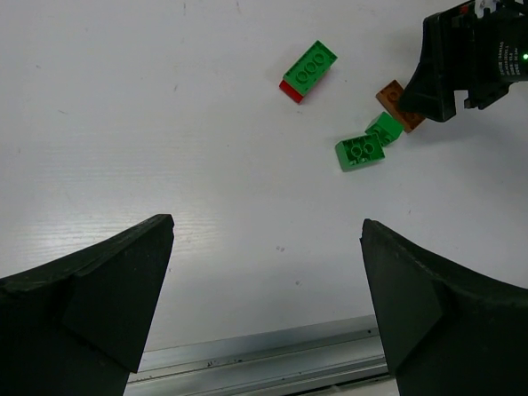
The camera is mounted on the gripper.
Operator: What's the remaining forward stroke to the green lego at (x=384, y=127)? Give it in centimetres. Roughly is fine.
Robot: around 22 centimetres
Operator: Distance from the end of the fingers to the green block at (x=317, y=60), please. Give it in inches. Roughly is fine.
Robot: around 12 inches
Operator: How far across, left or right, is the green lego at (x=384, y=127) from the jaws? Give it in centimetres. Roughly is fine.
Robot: right: 12 centimetres
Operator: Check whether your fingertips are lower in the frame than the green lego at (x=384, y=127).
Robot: yes
